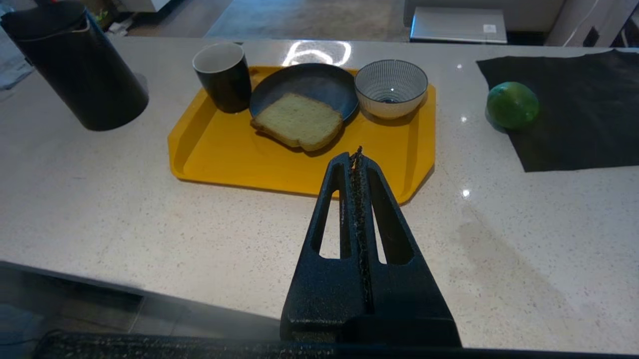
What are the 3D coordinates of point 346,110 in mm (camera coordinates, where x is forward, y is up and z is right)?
(557, 121, 42)

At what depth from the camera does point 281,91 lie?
61.5 cm

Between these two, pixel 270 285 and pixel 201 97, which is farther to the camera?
pixel 201 97

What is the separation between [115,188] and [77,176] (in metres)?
0.087

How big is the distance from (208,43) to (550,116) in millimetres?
727

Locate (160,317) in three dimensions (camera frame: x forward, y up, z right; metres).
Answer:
(1.247, -0.531, -0.627)

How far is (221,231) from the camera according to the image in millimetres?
457

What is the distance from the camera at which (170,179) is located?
1.728ft

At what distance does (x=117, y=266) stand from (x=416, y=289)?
0.484 meters

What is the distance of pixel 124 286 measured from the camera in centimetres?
42.4

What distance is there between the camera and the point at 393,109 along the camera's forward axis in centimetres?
50.3

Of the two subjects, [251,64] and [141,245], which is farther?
[251,64]

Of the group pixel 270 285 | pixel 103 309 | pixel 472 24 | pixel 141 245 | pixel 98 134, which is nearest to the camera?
pixel 270 285

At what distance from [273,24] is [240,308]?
2424mm

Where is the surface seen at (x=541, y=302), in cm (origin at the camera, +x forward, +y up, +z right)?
(35.8, -13.5, 24.5)

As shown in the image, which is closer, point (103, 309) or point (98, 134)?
point (98, 134)

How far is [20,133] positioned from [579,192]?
0.985 meters

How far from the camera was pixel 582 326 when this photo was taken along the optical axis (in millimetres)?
339

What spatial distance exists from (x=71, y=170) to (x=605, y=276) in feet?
2.632

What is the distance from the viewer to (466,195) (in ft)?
1.481

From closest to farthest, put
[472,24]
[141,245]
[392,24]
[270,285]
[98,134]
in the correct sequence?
1. [270,285]
2. [141,245]
3. [98,134]
4. [472,24]
5. [392,24]

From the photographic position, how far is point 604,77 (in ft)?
1.862

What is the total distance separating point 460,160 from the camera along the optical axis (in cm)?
48.9
